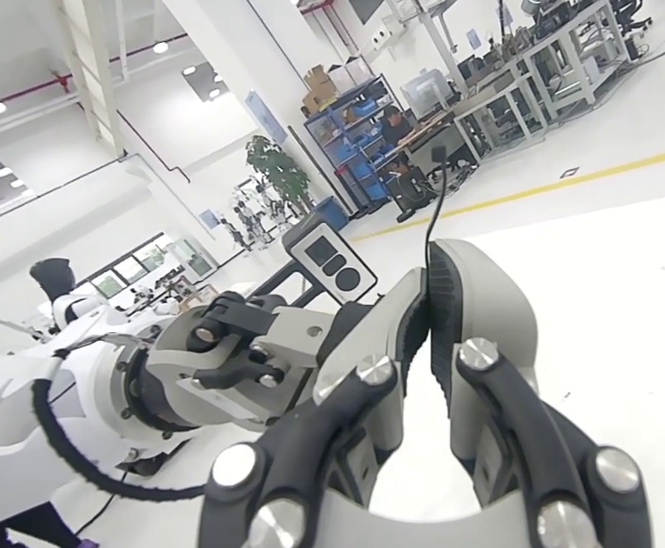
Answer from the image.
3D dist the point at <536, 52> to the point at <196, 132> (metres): 5.9
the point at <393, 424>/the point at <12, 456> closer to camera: point at <393, 424>
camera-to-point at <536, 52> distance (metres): 3.4
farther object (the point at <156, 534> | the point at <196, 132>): point at <196, 132>
